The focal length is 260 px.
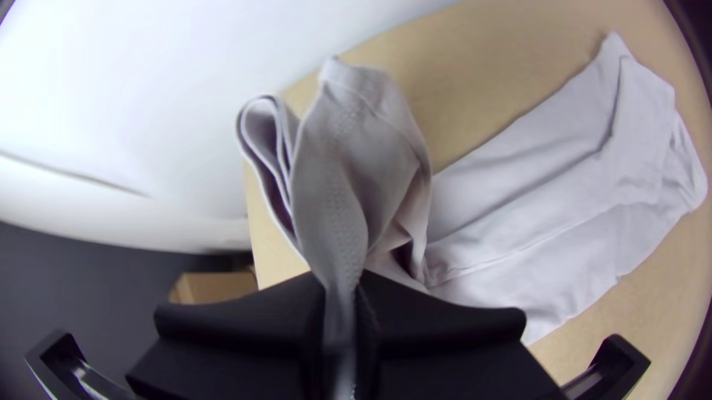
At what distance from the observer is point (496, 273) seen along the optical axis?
0.20 meters

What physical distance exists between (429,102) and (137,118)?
1.571ft

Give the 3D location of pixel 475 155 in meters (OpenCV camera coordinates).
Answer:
(0.139, -0.049, 0.235)

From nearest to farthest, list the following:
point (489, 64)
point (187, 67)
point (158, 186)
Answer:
point (489, 64)
point (187, 67)
point (158, 186)

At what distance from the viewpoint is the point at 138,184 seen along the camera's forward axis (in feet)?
1.70

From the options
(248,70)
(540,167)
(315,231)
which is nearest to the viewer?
(315,231)

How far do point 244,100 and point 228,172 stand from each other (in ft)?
0.84

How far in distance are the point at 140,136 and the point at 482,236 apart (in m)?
0.58

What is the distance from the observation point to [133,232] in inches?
30.31

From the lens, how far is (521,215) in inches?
7.89

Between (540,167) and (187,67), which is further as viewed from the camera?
(187,67)

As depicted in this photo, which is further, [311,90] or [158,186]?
[158,186]

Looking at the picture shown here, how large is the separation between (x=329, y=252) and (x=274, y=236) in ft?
0.86

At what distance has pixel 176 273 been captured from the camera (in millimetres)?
1076

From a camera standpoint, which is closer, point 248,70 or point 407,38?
point 407,38

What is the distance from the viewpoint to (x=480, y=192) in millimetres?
226

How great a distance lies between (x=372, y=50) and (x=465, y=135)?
0.19m

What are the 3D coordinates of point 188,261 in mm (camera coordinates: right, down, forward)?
(-809, 310, 1171)

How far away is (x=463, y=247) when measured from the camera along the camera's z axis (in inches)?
8.88

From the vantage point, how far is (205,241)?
106.5cm

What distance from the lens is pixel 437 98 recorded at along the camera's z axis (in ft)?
0.87

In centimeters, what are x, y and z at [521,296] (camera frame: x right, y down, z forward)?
(17.1, 8.9, 18.6)

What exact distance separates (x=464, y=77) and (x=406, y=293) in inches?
11.28
